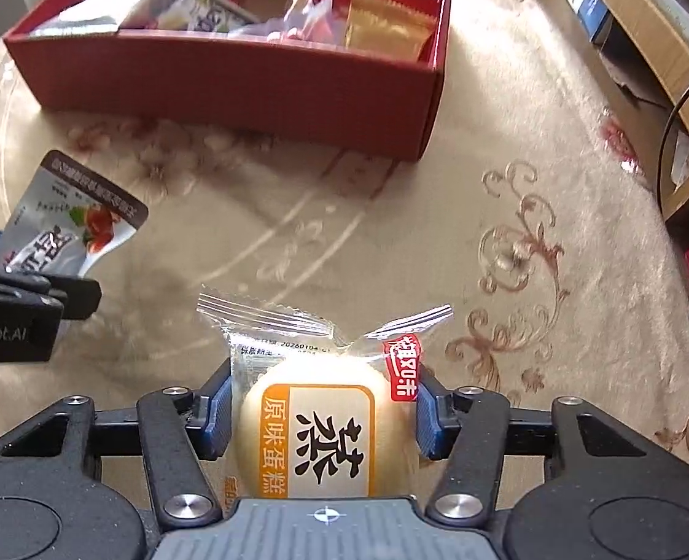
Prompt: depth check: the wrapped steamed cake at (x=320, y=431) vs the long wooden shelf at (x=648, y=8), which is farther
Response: The long wooden shelf

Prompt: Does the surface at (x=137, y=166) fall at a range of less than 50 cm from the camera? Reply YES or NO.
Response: YES

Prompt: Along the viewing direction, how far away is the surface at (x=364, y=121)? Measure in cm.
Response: 22.6 cm

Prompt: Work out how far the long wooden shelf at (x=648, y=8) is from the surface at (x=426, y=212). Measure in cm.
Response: 38.6 cm

